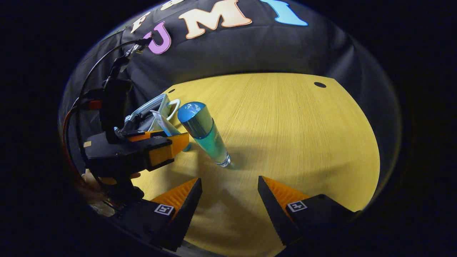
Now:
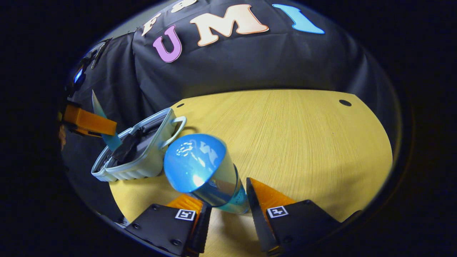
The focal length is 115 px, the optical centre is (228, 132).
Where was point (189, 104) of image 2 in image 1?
[179, 89]
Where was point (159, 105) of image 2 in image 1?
[150, 93]
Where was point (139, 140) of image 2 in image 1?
[137, 125]
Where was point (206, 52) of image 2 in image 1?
[194, 43]
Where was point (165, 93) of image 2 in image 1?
[156, 81]
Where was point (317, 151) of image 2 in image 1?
[284, 120]
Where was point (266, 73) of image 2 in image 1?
[248, 60]
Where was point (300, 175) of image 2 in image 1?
[268, 135]
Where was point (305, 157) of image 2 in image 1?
[272, 124]
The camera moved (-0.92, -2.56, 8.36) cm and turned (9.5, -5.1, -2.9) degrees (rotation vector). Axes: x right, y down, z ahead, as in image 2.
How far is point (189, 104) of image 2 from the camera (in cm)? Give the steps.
In image 1: (179, 89)
Lens distortion: too large to triangulate
Depth by eye: about 64.8 cm
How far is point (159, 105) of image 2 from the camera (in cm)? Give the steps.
In image 1: (150, 93)
Lens distortion: too large to triangulate
Depth by eye: about 97.8 cm
